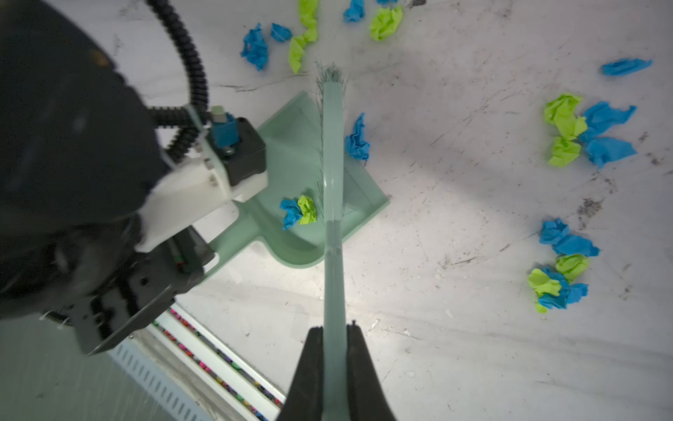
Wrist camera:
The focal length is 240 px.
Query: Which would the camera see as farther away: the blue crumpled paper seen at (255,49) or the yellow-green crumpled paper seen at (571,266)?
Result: Checking the blue crumpled paper seen at (255,49) against the yellow-green crumpled paper seen at (571,266), the farther from the camera turns out to be the blue crumpled paper.
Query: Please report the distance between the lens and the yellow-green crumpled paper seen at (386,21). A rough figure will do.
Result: The image puts the yellow-green crumpled paper seen at (386,21) at a depth of 24 centimetres.
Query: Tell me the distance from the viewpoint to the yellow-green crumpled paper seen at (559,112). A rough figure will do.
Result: The image puts the yellow-green crumpled paper seen at (559,112) at a depth of 21 centimetres.
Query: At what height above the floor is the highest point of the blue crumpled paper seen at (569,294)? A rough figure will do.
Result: Measured up from the floor, the highest point of the blue crumpled paper seen at (569,294) is at 3 centimetres.
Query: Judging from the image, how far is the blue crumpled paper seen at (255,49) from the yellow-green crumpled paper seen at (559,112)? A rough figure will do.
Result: The straight-line distance between the blue crumpled paper seen at (255,49) and the yellow-green crumpled paper seen at (559,112) is 31 centimetres.
